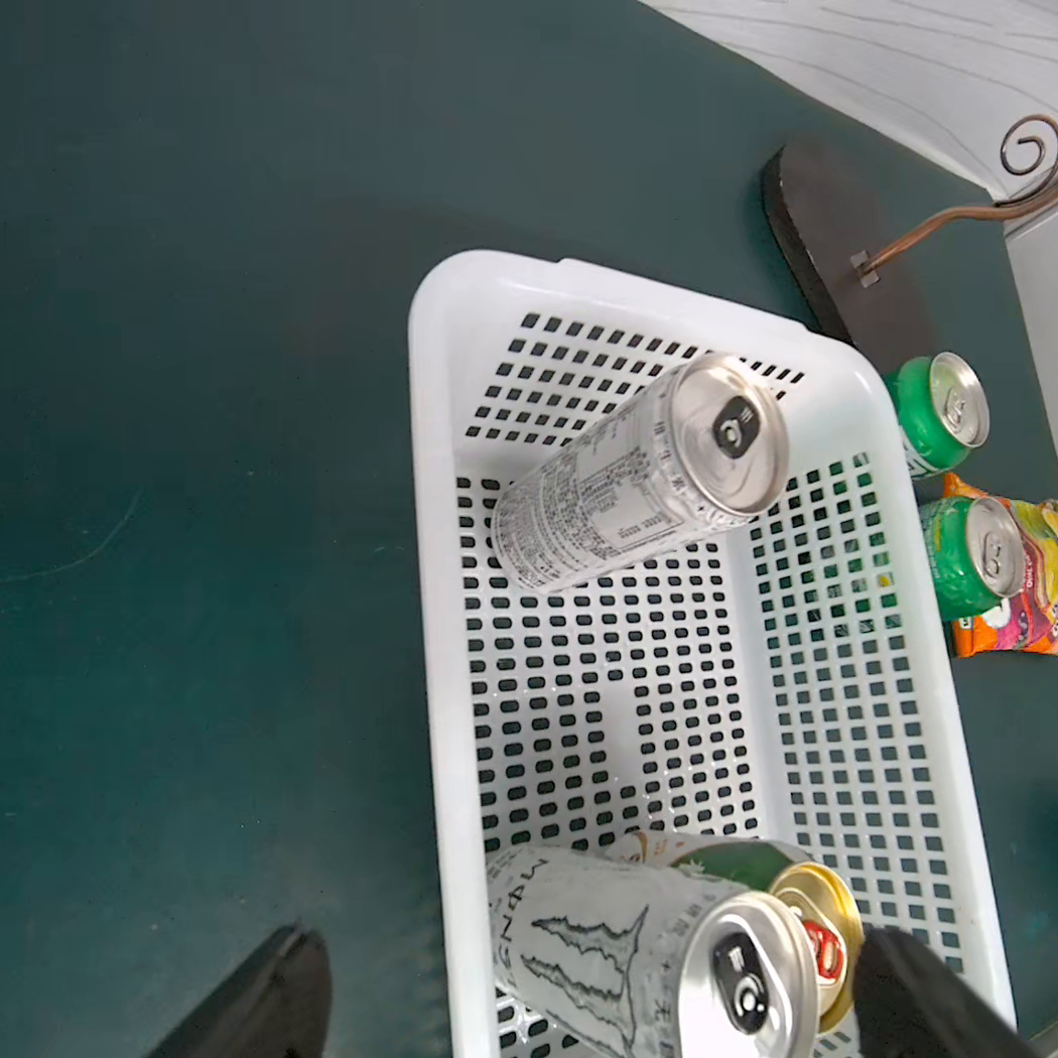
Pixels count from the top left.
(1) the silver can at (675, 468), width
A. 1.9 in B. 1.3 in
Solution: A
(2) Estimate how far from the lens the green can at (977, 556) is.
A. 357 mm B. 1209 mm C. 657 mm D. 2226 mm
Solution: A
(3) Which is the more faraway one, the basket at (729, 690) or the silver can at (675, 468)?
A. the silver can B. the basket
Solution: B
